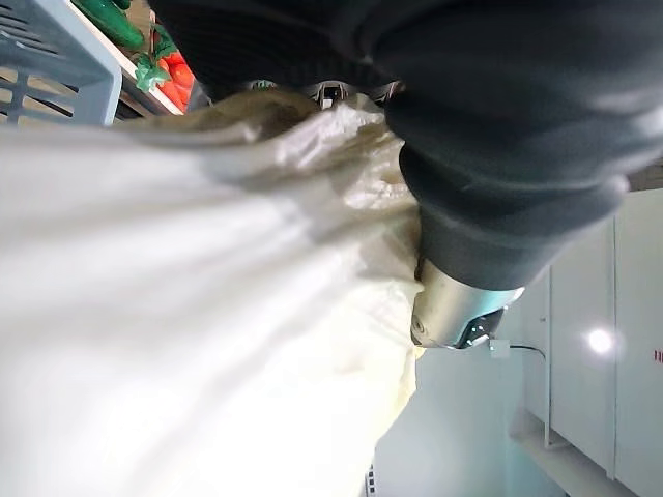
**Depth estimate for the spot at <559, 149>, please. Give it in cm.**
The camera is 7.0 centimetres from the spot at <559, 149>.

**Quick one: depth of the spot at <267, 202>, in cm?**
Approximately 11.8 centimetres.

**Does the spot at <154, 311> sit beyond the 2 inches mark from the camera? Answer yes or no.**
Yes.

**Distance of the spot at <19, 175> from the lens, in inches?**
Approximately 4.1 inches.

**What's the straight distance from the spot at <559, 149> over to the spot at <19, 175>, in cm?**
Straight line: 16.0 centimetres.

